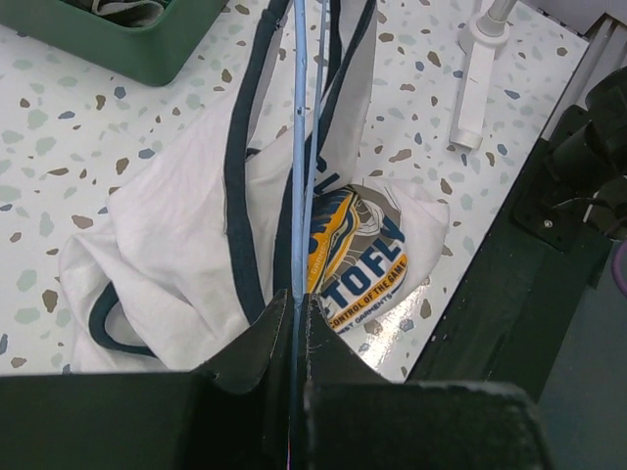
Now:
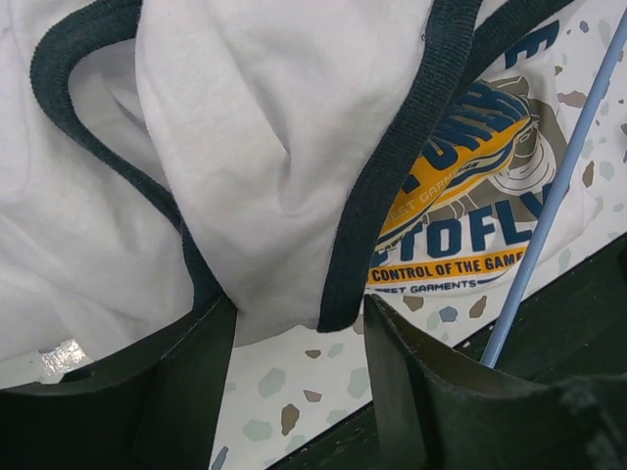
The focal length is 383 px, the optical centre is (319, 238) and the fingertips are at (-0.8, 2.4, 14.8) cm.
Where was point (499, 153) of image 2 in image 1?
[344, 222]
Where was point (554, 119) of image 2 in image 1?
[366, 186]
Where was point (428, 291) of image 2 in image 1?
[367, 316]
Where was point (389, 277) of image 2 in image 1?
[339, 322]
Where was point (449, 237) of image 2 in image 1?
[357, 278]
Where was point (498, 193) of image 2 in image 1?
[369, 237]
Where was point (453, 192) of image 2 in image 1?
[339, 254]
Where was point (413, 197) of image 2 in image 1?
[309, 273]
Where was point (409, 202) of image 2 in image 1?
[308, 277]
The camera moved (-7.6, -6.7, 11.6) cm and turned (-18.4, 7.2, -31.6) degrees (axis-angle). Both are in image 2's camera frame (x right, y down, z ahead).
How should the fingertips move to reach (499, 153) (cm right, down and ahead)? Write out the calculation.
In image 1: (344, 222)
Lens distortion: small
Corrected for the turn = (344, 222) rotated by (18.4, -7.2, 31.6) degrees = (338, 103)
Shift in x = 338 - 499 = -161 px
Pixels from centre = 338 - 319 = 19 px
Depth = (focal length * move right - pixels from centre * move ahead) / shift = (383 * (-7.6) - 19 * 11.6) / (-161) = (-2910.8 - 220.4) / (-161) = -3131.2 / (-161) = 19.4 cm
Right of the camera = (x - centre x) * depth / focal length = (499 - 319) * 19.4 / 383 = 9.1 cm
Down from the camera = (y - centre y) * depth / focal length = (153 - 238) * 19.4 / 383 = -4.3 cm
From the fingertips = (right, down, depth) - fingertips = (9.1, -4.3, 19.4) - (-0.8, 2.4, 14.8) = (9.9, -6.7, 4.6) cm
Between the fingers? no
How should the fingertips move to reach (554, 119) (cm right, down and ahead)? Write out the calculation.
In image 1: (366, 186)
Lens distortion: small
Corrected for the turn = (366, 186) rotated by (18.4, -7.2, 31.6) degrees = (378, 81)
Shift in x = 378 - 554 = -176 px
Pixels from centre = 378 - 319 = 59 px
Depth = (focal length * move right - pixels from centre * move ahead) / shift = (383 * (-7.6) - 59 * 11.6) / (-176) = (-2910.8 - 684.4) / (-176) = -3595.2 / (-176) = 20.4 cm
Right of the camera ~ 12.7 cm
Down from the camera ~ -6.4 cm
From the fingertips = (right, down, depth) - fingertips = (12.7, -6.4, 20.4) - (-0.8, 2.4, 14.8) = (13.5, -8.8, 5.6) cm
Between the fingers? no
